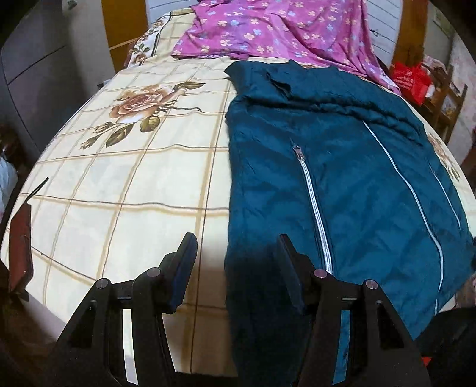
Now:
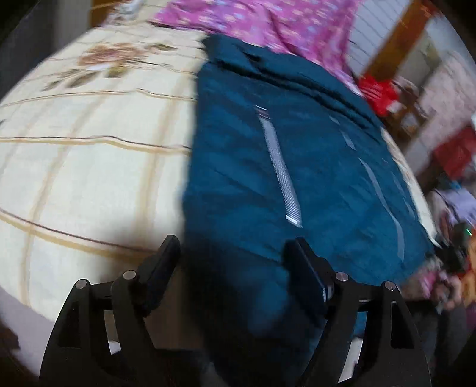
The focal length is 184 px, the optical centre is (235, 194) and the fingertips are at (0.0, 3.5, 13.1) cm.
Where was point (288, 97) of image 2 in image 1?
[321, 123]
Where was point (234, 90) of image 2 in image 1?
[266, 131]
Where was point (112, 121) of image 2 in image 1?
[155, 184]
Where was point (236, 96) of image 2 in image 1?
[268, 138]
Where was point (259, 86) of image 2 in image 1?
[290, 117]
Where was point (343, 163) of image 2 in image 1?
[381, 192]
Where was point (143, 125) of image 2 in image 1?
[185, 186]
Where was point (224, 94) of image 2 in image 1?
[256, 140]
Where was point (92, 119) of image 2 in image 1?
[137, 183]
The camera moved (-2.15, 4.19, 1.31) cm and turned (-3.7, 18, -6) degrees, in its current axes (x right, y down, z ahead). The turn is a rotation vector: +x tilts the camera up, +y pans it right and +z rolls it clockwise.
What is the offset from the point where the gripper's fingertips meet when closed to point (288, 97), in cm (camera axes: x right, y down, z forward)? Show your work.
Match in image 1: (321, 123)
Lens distortion: too large to triangulate
Depth ≈ 26.8 cm
Right of the camera ≈ 8.8 cm
Down from the camera ≈ -16.3 cm
Offset = (right, down, depth) − fingertips = (8.8, -16.3, 26.8) − (0.0, 3.5, 13.1) = (8.8, -19.8, 13.7) cm
Between the fingers? no
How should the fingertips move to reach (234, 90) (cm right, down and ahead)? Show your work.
Match in image 1: (266, 131)
Lens distortion: too large to triangulate
Depth ≈ 21.7 cm
Right of the camera ≈ -0.1 cm
Down from the camera ≈ -13.8 cm
Offset = (right, down, depth) − fingertips = (-0.1, -13.8, 21.7) − (0.0, 3.5, 13.1) = (-0.1, -17.3, 8.6) cm
Between the fingers? no
